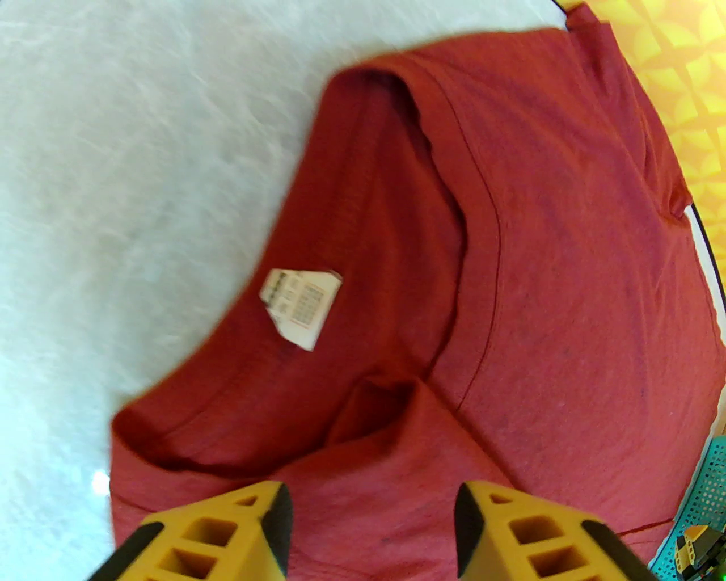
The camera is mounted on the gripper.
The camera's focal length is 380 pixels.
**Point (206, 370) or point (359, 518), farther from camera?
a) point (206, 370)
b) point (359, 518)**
b

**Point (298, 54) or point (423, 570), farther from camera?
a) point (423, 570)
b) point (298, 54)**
a

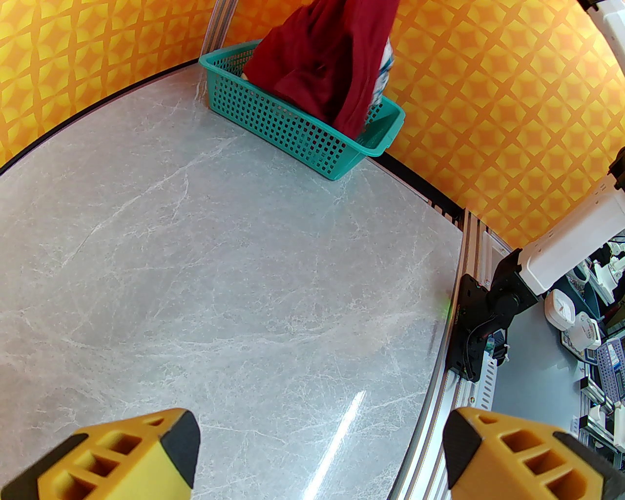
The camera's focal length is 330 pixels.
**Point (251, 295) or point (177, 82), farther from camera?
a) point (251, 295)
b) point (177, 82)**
b

